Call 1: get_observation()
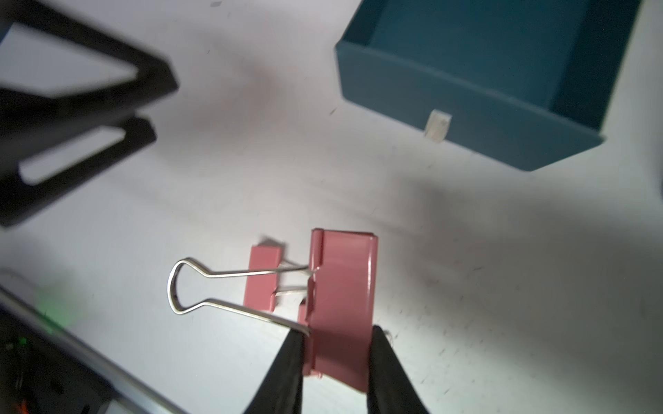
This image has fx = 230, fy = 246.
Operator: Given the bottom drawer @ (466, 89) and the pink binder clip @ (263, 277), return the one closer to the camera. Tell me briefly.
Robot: The bottom drawer is closest.
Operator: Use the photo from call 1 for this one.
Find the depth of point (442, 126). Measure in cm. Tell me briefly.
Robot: 19 cm or so.
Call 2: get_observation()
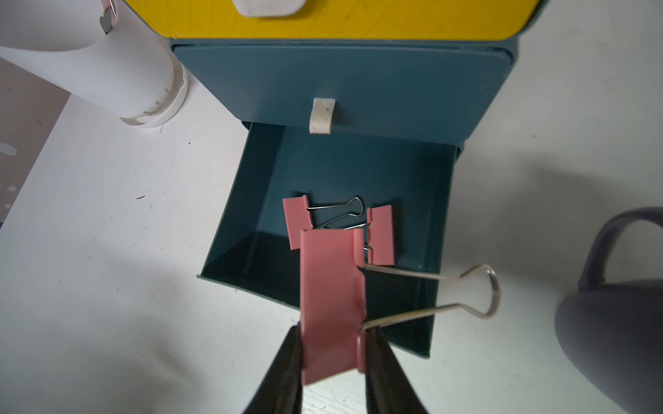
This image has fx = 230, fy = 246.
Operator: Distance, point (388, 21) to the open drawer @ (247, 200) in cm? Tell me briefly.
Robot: 19 cm
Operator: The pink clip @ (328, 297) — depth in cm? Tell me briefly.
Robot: It's 9 cm away.
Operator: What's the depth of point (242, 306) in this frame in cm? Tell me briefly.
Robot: 24 cm, roughly.
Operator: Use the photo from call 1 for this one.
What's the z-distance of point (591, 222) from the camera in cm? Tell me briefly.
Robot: Point (591, 222) sits about 20 cm away.
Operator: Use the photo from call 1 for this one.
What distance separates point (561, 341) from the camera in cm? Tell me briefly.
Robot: The depth is 18 cm.
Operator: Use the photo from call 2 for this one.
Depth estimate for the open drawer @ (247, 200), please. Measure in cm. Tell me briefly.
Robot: Maybe 23 cm.
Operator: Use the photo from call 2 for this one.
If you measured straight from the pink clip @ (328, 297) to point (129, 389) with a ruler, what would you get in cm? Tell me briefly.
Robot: That's roughly 31 cm.
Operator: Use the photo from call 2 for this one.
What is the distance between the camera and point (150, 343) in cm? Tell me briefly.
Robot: About 26 cm.
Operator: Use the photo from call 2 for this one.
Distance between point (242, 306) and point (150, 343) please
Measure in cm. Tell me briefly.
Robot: It's about 12 cm.
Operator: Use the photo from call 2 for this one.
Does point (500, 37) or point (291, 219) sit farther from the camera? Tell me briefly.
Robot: Point (291, 219) is farther.
